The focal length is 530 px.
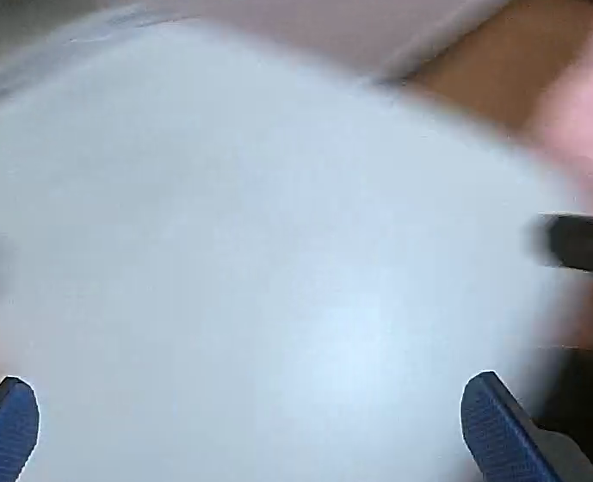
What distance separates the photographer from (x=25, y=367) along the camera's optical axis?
197 mm

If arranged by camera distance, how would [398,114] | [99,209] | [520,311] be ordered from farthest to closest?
[398,114], [99,209], [520,311]

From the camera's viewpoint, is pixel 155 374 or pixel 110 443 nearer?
pixel 110 443

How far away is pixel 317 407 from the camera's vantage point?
195mm

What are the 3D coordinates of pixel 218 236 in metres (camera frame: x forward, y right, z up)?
(0.252, -0.037, 0.002)

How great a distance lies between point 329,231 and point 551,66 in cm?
189.8

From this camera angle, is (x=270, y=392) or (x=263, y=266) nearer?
(x=270, y=392)

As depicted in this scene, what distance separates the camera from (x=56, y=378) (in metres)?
0.20

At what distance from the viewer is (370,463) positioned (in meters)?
0.18

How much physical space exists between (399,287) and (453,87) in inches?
59.76

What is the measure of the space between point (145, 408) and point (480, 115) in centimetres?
149.7

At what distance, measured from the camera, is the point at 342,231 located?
257mm

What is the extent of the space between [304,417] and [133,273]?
103 mm

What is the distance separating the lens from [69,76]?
35.8 centimetres

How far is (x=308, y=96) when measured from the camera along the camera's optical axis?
1.109 feet

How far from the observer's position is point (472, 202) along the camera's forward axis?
27.4cm

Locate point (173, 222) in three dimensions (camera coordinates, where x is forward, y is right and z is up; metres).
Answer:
(0.258, -0.061, 0.009)

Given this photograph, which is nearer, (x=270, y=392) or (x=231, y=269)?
(x=270, y=392)

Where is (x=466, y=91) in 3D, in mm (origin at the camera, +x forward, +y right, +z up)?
(1575, 543, 466)

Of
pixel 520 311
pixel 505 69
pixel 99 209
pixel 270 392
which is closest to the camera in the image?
pixel 270 392

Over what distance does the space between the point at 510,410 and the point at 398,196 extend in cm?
18.8

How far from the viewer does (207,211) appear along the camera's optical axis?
26.3 centimetres

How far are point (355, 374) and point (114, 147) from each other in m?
0.19
